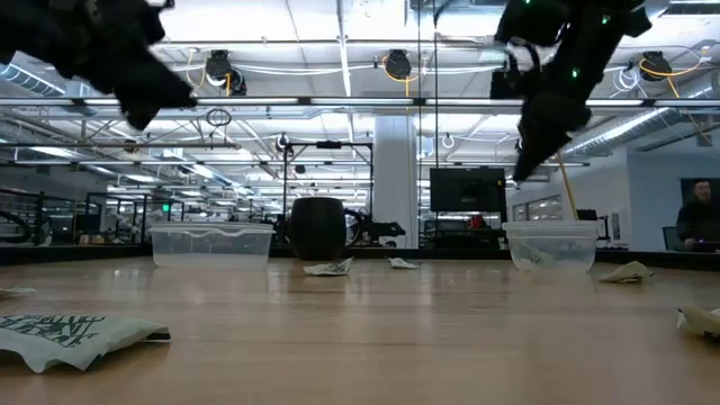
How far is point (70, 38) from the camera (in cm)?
31.7
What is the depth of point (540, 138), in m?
0.433
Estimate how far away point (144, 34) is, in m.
0.420
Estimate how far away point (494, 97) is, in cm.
47.7
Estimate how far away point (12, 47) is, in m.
0.396
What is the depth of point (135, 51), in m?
0.370
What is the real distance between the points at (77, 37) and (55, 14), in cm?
2.3
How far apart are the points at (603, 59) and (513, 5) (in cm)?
11.6
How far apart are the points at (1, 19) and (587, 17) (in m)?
0.604
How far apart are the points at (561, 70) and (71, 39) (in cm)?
48.8
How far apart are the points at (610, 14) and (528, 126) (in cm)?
13.9
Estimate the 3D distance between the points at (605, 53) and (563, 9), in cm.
6.7
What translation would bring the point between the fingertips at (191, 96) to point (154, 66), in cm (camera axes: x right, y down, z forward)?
-2.7, -2.3, -2.3
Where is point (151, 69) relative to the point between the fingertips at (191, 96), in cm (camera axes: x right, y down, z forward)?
-2.9, -2.0, -2.4
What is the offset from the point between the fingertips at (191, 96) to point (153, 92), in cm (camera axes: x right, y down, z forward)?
-4.7, -0.7, 1.0
